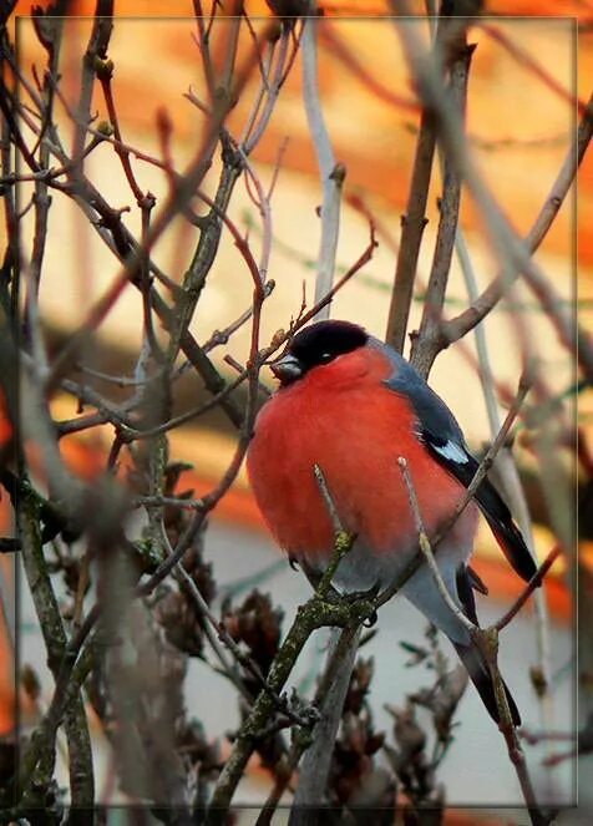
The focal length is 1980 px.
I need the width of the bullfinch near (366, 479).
6.9 centimeters
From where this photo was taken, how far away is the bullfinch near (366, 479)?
I'd say 63.2 centimeters.
